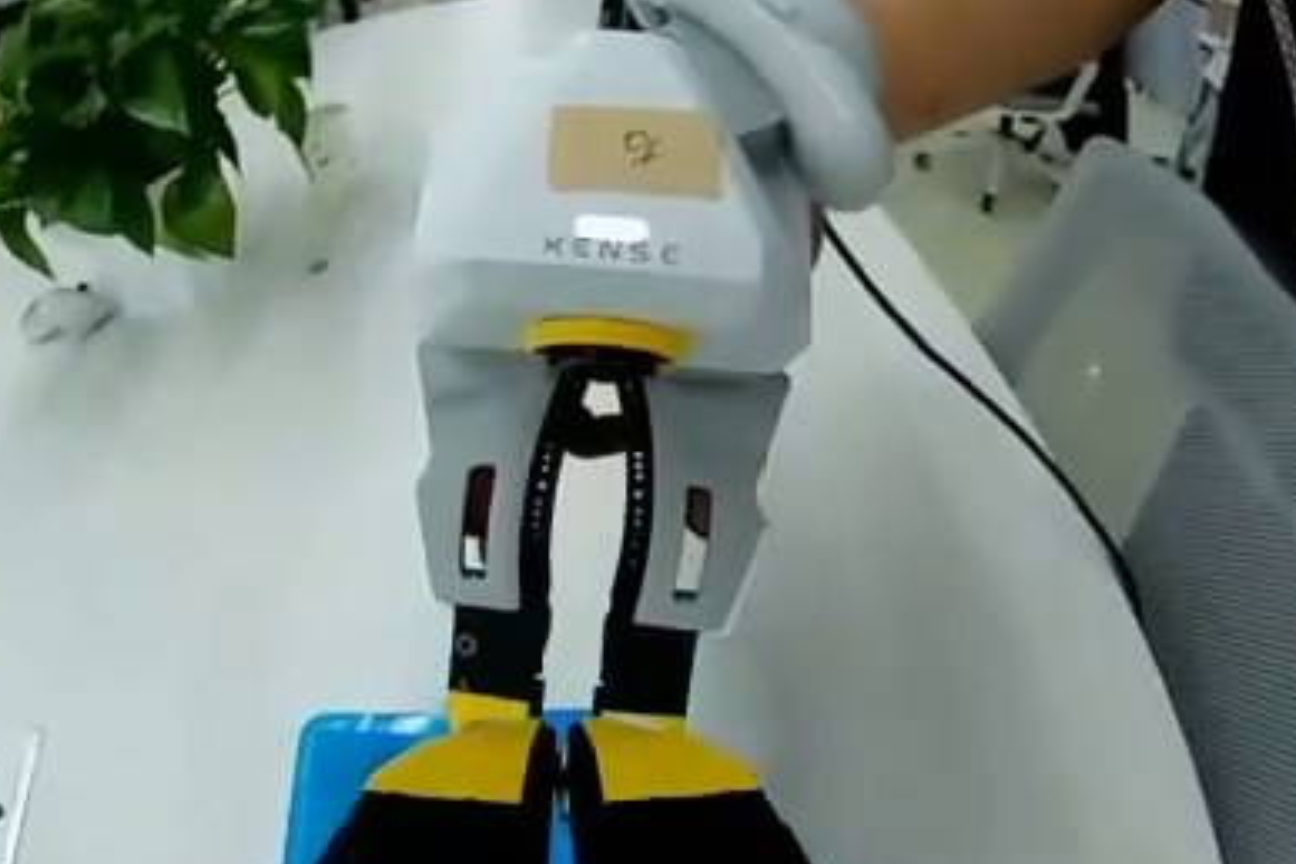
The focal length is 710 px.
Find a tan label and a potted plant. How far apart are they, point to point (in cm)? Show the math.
Tan label: pixel (604, 149), depth ≈ 9.9 cm
Potted plant: pixel (122, 65), depth ≈ 36.7 cm
Difference across the image ≈ 35.2 cm
Depth difference = 36.7 - 9.9 = 26.8 cm
Distance = √(difference across the image² + depth difference²) = √(35.2² + 26.8²) = 44.2 cm
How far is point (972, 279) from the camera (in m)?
1.64
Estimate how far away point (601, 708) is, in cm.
16.1
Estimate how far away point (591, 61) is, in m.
0.10
